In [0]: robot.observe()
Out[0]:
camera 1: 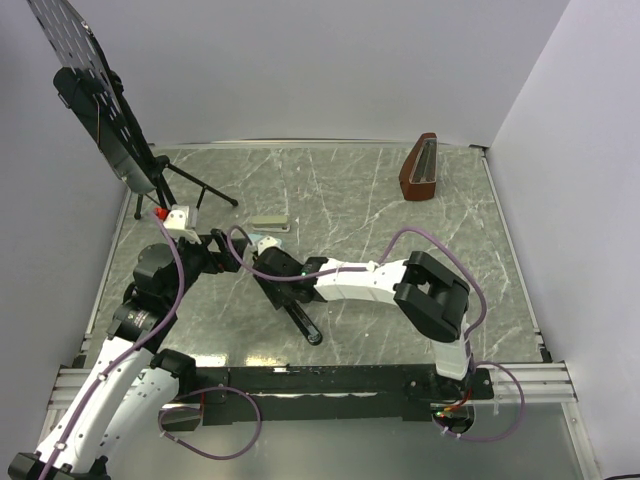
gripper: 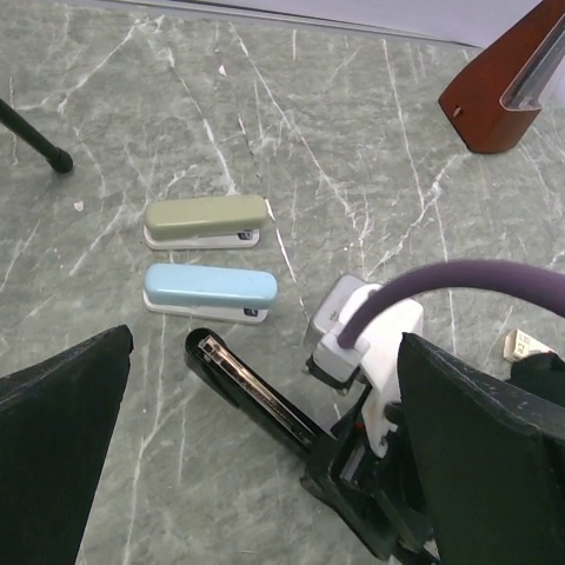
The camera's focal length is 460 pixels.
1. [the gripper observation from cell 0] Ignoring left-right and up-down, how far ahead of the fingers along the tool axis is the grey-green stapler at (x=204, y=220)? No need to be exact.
8 in
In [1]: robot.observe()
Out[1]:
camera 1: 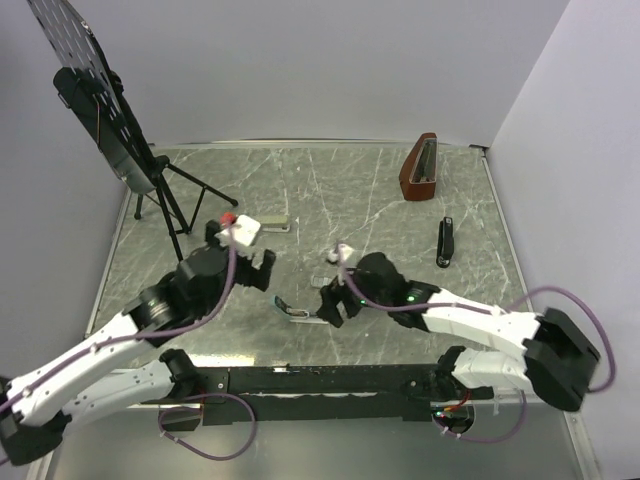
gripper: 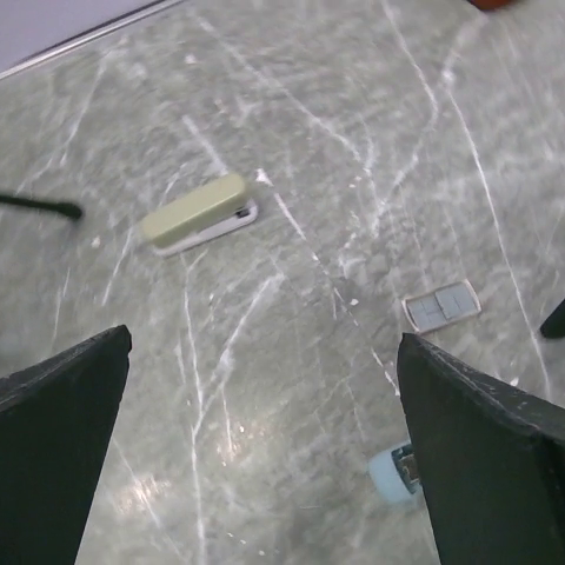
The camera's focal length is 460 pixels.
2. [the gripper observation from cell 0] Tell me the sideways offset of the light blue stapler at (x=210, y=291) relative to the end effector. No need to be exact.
2 in to the left
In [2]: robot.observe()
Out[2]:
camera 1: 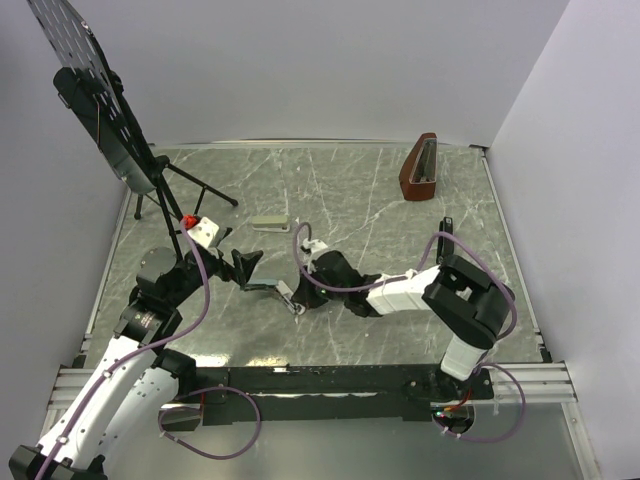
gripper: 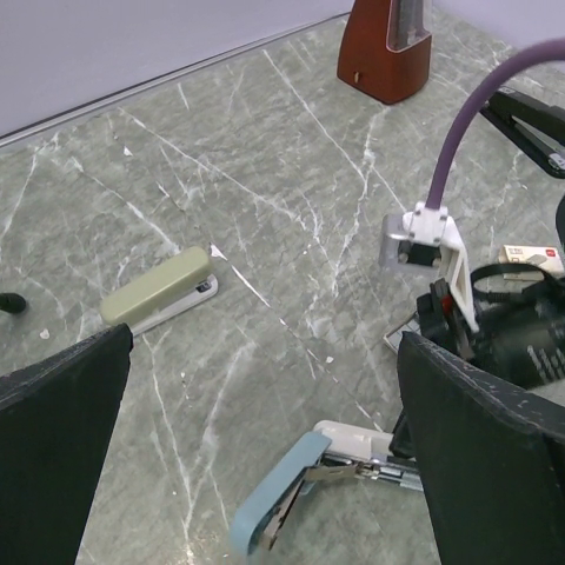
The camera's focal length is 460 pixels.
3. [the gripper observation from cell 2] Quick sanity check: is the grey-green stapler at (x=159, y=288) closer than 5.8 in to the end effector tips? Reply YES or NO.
NO
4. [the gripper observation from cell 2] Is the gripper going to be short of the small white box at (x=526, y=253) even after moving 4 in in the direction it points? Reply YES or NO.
YES
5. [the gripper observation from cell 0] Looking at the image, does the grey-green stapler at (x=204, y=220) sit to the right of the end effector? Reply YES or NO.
NO
